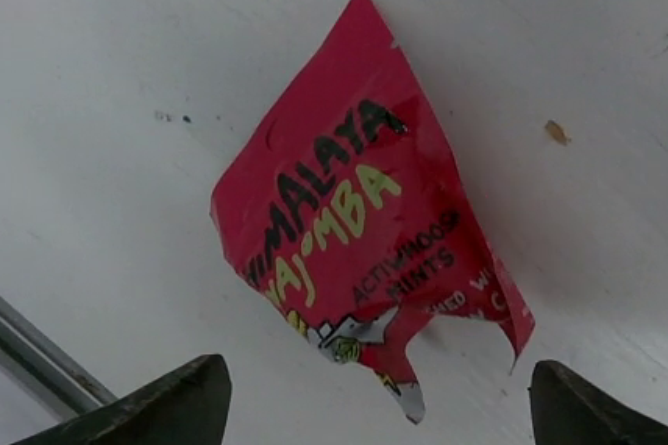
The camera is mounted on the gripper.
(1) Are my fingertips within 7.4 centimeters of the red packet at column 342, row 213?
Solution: Yep
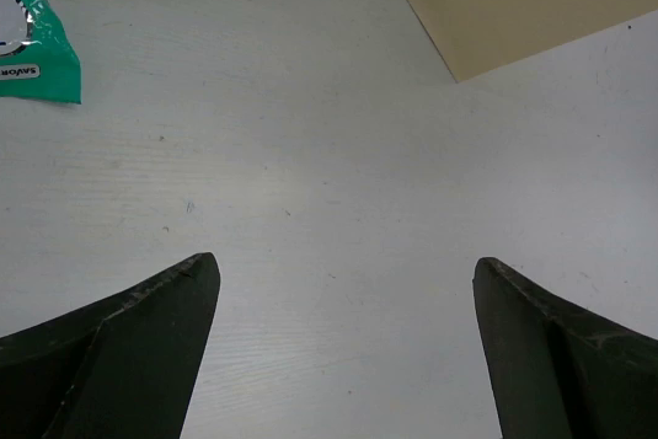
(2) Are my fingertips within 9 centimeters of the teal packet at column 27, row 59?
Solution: Nope
